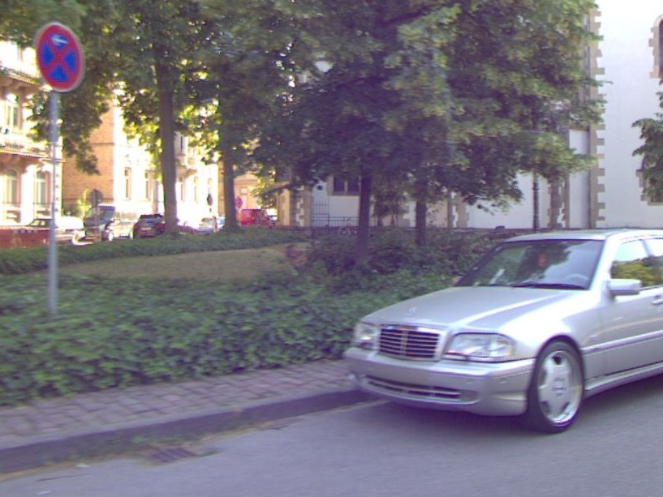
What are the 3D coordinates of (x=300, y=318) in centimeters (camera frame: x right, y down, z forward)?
(-31, 68, 826)

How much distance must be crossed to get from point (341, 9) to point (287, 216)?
29.4m

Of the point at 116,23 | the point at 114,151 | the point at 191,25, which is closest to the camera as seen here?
the point at 116,23

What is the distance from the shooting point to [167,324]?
7.36 meters

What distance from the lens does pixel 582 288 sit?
6.24m

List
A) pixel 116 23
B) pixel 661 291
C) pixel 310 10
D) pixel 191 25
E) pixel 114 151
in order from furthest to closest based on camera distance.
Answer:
1. pixel 114 151
2. pixel 191 25
3. pixel 116 23
4. pixel 310 10
5. pixel 661 291

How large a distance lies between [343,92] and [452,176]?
189 centimetres

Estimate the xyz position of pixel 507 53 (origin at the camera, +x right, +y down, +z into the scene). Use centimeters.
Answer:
(245, -261, 1088)

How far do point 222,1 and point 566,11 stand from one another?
482 cm

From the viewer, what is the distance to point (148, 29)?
27.1 m

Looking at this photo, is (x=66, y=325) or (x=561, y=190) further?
(x=561, y=190)

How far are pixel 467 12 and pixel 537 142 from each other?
3011 millimetres

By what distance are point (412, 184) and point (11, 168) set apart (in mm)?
39155

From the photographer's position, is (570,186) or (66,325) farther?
(570,186)

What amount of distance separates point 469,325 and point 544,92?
5.98 m

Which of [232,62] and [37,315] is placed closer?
[37,315]

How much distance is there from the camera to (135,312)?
7.58 m

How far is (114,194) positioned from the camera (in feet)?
192

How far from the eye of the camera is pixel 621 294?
20.9 ft

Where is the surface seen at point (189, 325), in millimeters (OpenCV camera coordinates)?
(-1306, 676, 7523)

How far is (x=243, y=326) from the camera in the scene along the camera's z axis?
7752mm

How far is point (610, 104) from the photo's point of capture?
110 feet

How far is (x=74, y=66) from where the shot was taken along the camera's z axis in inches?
295
